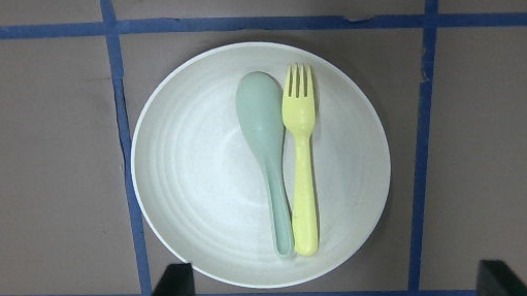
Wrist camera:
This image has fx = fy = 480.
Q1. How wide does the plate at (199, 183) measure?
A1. 20.1 cm

